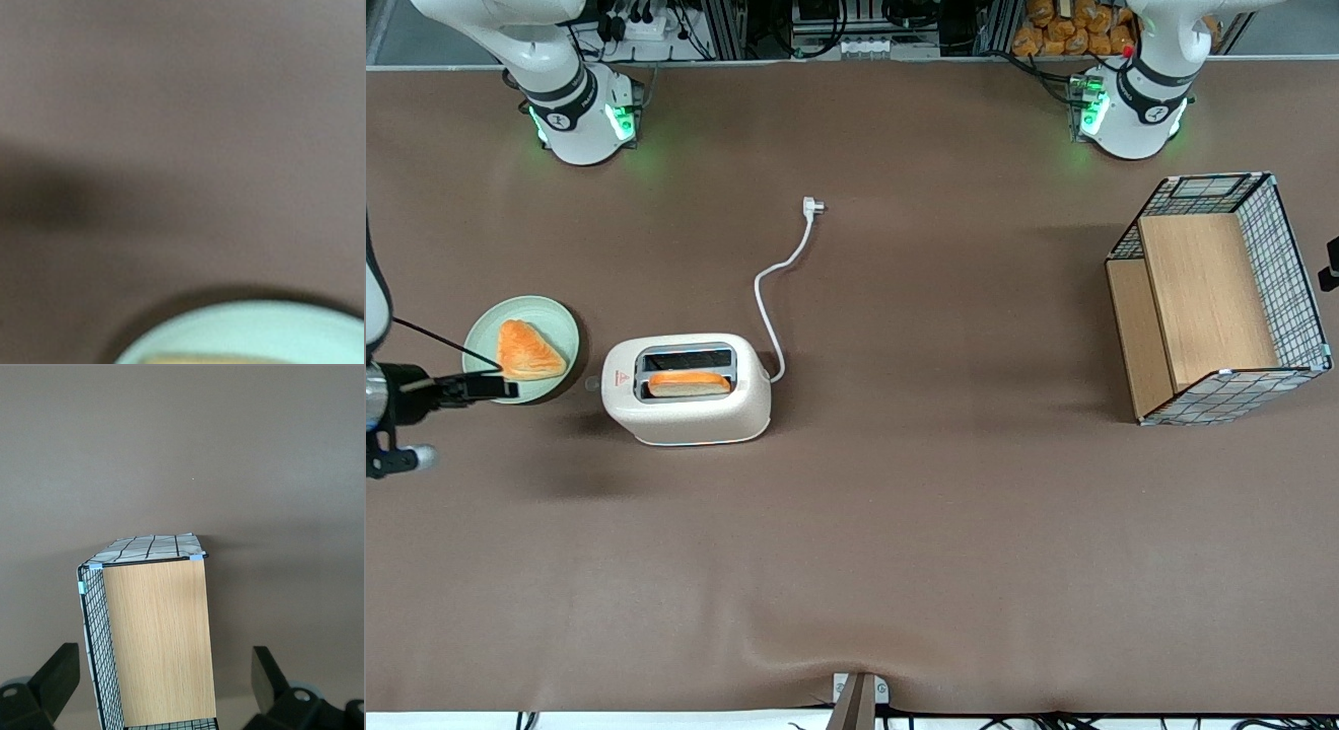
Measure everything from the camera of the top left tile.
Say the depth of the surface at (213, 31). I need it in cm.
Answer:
30.5 cm
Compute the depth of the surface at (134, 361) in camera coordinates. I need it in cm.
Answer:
34.9 cm
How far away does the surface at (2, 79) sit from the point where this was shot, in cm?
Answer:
32.5 cm
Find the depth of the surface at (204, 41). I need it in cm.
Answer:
30.7 cm
